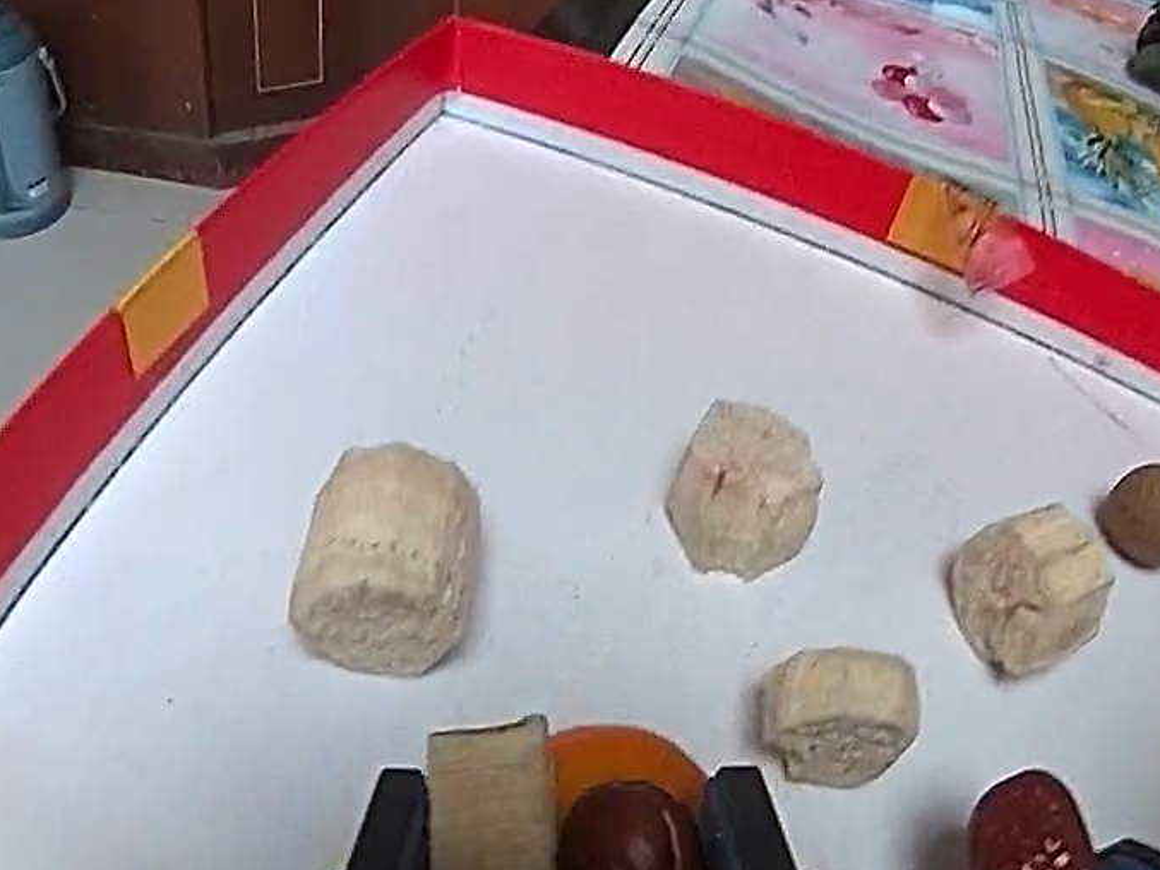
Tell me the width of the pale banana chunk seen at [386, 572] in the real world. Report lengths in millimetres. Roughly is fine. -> 25
